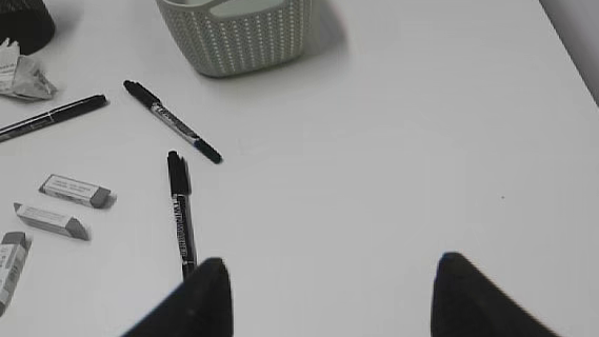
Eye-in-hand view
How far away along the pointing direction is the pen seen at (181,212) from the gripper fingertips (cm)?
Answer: 26.9 cm
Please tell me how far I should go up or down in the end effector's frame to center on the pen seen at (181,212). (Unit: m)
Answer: down: 0.115 m
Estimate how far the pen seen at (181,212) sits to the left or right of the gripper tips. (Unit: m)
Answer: left: 0.116 m
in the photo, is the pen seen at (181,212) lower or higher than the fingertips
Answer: higher
